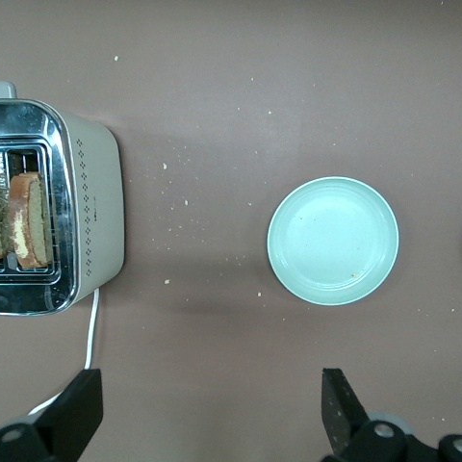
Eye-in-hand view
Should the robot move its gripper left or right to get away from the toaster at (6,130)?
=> Right.
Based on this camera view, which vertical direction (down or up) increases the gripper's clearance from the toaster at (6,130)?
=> Down.
